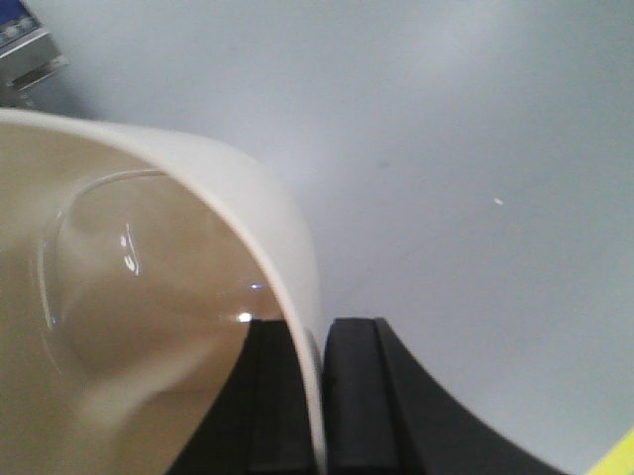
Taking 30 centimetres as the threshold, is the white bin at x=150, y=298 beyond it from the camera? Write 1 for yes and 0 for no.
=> 0
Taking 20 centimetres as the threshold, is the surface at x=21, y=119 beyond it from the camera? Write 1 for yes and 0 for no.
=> 0
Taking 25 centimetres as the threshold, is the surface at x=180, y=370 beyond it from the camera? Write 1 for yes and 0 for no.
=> 0
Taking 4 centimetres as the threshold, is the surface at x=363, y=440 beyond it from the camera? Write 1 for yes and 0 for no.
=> 1
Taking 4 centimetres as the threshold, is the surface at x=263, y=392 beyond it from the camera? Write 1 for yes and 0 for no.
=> 1
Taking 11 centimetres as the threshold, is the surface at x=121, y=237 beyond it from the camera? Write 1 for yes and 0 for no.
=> 1
